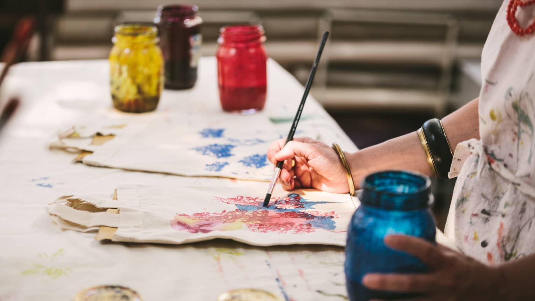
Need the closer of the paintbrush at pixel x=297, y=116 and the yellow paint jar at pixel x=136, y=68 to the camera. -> The paintbrush.
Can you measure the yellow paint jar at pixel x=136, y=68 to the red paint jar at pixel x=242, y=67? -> 14.7 centimetres.
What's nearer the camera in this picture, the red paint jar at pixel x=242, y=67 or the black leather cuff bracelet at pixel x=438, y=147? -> The black leather cuff bracelet.
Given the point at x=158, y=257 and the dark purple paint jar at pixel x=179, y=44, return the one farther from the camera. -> The dark purple paint jar at pixel x=179, y=44.
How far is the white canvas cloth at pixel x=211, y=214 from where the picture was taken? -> 91.5 centimetres.
